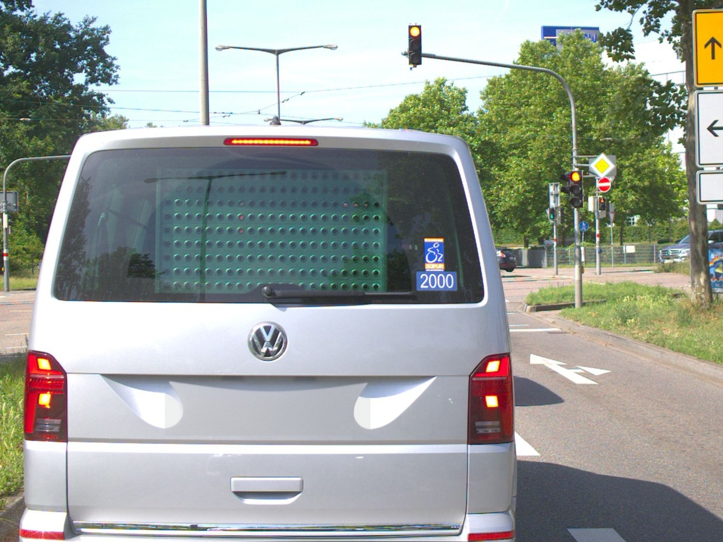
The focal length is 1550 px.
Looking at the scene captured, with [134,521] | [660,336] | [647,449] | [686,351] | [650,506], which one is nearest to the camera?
[134,521]

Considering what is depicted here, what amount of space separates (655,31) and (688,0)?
47.8 inches

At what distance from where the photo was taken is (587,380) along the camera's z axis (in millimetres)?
18018

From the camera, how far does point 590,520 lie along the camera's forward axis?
28.1ft

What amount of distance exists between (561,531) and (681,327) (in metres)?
17.3

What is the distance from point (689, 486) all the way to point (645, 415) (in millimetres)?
4265

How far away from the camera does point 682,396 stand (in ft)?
52.8

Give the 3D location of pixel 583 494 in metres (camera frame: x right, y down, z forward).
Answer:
(1.37, 1.37, 9.55)

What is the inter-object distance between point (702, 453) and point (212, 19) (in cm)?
2170

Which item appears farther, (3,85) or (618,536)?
(3,85)

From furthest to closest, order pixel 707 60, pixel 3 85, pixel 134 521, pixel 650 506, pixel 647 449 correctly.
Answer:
pixel 3 85
pixel 707 60
pixel 647 449
pixel 650 506
pixel 134 521

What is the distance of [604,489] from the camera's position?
9764mm

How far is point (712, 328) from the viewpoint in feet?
81.0

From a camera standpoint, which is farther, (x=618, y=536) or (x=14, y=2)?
(x=14, y=2)

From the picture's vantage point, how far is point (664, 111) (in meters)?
27.3

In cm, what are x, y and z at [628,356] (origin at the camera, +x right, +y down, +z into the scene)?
(380, 121, 2207)

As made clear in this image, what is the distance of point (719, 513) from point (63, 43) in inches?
2902

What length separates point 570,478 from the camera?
10.2m

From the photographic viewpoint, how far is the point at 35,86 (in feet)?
262

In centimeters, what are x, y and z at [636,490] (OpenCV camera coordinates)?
(173, 137, 975)

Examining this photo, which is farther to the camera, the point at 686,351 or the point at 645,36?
the point at 645,36

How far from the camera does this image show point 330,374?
5.65m

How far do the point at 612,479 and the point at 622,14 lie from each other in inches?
569
